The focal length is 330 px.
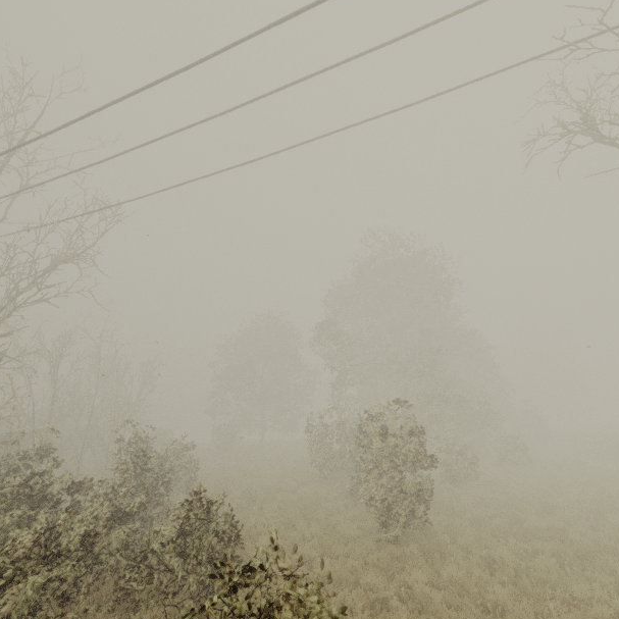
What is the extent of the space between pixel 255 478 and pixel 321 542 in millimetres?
10290

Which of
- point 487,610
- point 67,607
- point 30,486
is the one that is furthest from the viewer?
point 30,486

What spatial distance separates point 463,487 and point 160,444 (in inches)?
1086

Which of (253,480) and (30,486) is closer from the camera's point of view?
(30,486)

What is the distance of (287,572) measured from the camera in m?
3.89

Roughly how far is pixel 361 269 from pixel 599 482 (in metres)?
18.5

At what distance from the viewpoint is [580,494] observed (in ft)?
46.2

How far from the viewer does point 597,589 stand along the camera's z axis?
21.3 ft

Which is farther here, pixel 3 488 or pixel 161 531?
pixel 3 488

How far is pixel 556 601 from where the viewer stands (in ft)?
23.1

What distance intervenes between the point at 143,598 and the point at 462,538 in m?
8.57

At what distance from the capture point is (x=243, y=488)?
56.6 feet

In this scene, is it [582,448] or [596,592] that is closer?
[596,592]

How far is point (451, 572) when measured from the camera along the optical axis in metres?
7.77

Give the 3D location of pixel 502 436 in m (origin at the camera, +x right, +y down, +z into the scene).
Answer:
(13.57, 9.04, 23.10)

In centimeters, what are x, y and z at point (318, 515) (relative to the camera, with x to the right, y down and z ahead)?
(33, 770, 1203)

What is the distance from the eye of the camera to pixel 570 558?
863cm

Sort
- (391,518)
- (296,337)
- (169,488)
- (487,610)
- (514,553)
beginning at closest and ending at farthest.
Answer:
(487,610) → (514,553) → (391,518) → (169,488) → (296,337)

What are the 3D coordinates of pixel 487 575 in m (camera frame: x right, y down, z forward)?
(4.17, 6.24, 7.60)

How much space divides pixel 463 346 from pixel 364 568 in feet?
79.9

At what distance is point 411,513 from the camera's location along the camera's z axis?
33.9 feet
